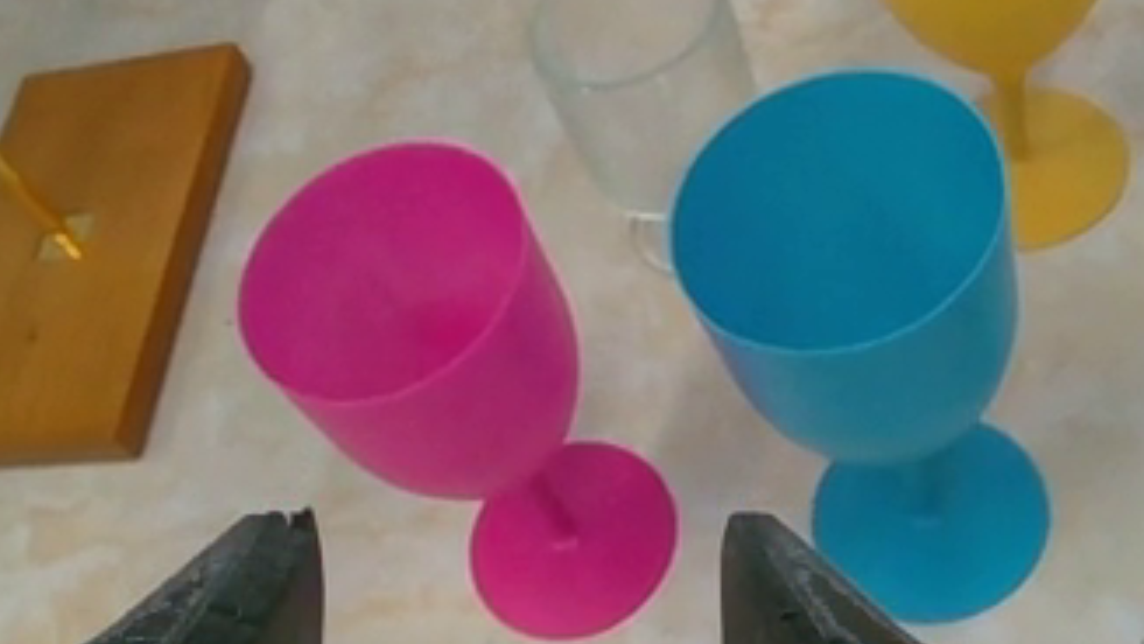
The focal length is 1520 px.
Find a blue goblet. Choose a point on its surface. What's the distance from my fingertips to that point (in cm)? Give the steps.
Where the fingertips would meet: pixel (509, 545), depth ≈ 14.9 cm
Blue goblet: pixel (841, 204), depth ≈ 40.7 cm
Forward = object depth - fingertip depth = 40.7 - 14.9 = 25.8 cm
Right of the fingertips ≈ 8.2 cm
Down from the fingertips ≈ -5.6 cm
Straight-line distance = sqrt(forward^2 + right^2 + down^2) = sqrt(25.8^2 + 8.2^2 + (-5.6)^2) = 27.6 cm
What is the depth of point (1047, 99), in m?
0.560
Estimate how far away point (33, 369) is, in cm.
62.8
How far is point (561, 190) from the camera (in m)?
0.617
